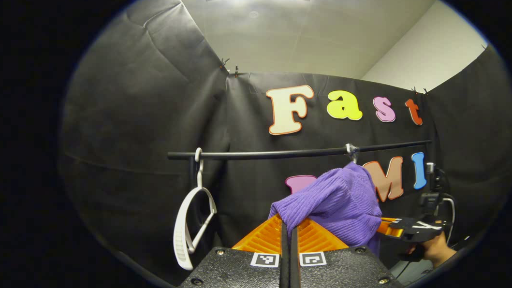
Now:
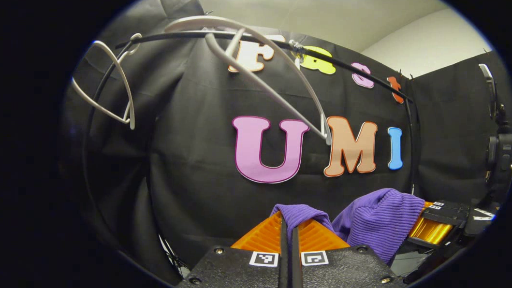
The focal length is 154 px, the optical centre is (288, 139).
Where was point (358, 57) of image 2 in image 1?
[376, 88]
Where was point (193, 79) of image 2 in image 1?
[240, 147]
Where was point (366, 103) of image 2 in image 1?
[391, 137]
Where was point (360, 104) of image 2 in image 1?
[386, 140]
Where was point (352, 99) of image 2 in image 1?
[380, 139]
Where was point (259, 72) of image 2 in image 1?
[299, 132]
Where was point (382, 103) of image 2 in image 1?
[404, 131]
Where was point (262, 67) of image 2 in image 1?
[300, 126]
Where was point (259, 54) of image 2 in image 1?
[293, 112]
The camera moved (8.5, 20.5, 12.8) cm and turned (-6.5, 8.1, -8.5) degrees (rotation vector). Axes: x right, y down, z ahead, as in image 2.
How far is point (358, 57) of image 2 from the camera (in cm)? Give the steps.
Same point in image 1: (376, 88)
Lens distortion: too large to triangulate
Depth ≈ 83.2 cm
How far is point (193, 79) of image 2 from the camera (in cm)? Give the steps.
Same point in image 1: (240, 147)
Lens distortion: too large to triangulate
Depth ≈ 50.5 cm
